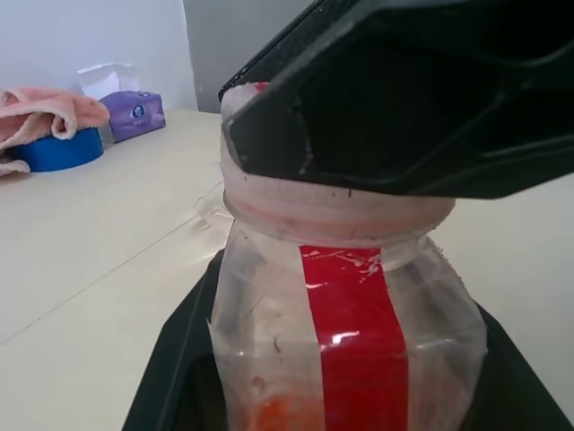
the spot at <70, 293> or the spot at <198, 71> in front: The spot at <70, 293>.
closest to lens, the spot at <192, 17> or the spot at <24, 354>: The spot at <24, 354>.
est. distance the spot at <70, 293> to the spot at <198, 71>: 26.6 inches.
